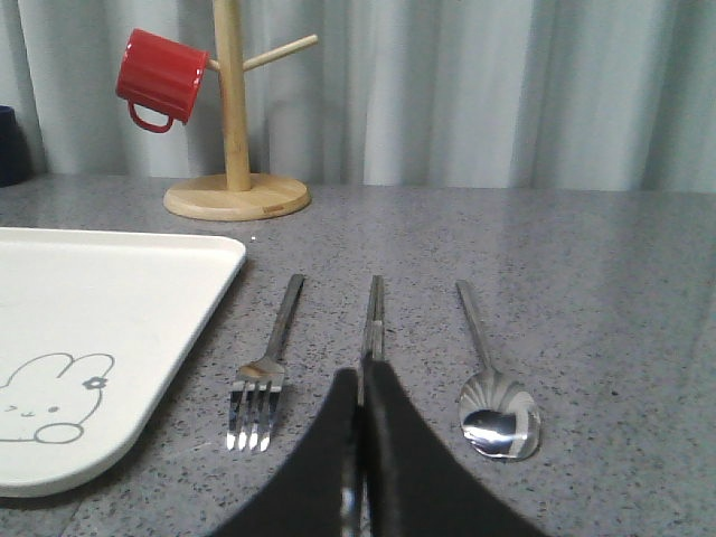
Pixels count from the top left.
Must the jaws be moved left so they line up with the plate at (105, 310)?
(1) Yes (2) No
1
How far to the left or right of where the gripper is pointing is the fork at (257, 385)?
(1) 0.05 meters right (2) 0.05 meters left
2
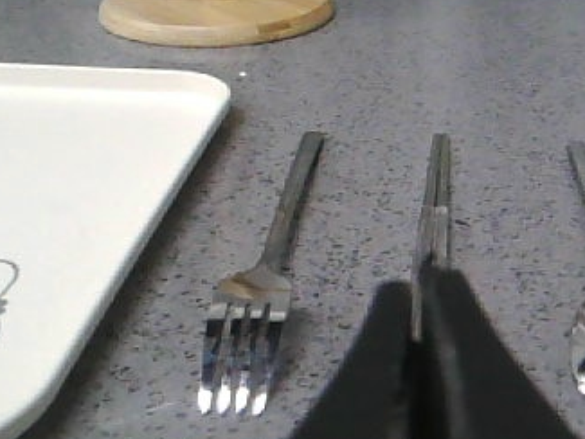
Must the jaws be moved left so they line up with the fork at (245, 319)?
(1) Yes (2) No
1
